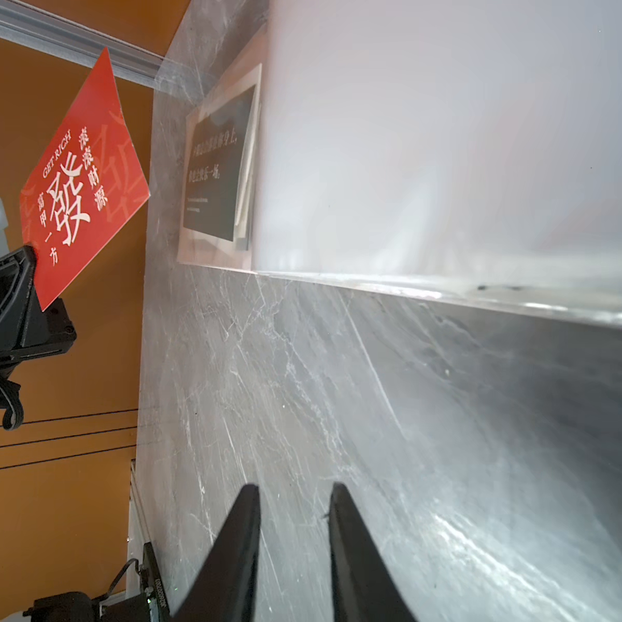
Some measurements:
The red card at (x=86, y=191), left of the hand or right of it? left
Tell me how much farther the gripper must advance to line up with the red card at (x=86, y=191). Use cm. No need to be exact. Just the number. 16
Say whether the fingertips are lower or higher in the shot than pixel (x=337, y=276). lower
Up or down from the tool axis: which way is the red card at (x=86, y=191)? up
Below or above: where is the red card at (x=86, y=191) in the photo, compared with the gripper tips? above
